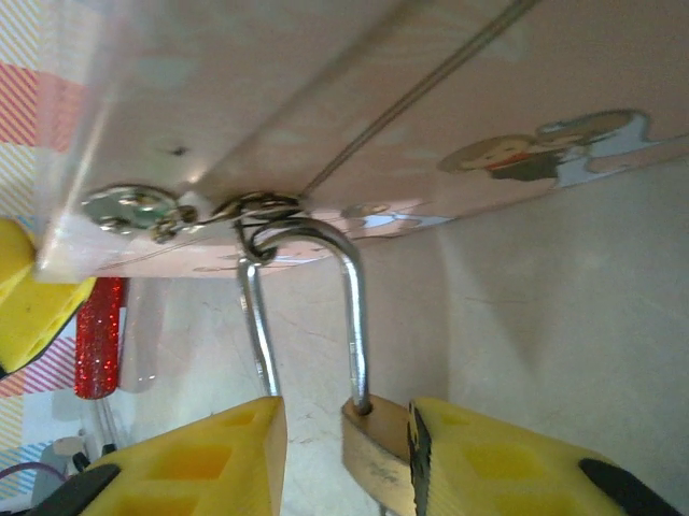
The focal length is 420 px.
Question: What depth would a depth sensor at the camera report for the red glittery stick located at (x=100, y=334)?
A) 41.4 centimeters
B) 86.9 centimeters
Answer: A) 41.4 centimeters

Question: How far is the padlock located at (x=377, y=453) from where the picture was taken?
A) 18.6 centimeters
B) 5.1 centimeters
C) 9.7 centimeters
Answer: C) 9.7 centimeters

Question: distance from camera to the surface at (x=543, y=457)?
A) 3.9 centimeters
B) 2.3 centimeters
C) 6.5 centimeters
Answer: C) 6.5 centimeters

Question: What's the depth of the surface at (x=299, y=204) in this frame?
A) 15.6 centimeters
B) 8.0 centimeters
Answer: B) 8.0 centimeters

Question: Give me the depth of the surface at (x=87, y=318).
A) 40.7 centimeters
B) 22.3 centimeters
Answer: A) 40.7 centimeters

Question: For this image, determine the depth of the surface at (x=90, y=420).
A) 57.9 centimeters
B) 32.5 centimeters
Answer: A) 57.9 centimeters

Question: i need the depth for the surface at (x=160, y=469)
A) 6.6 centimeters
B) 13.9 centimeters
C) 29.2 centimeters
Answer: A) 6.6 centimeters

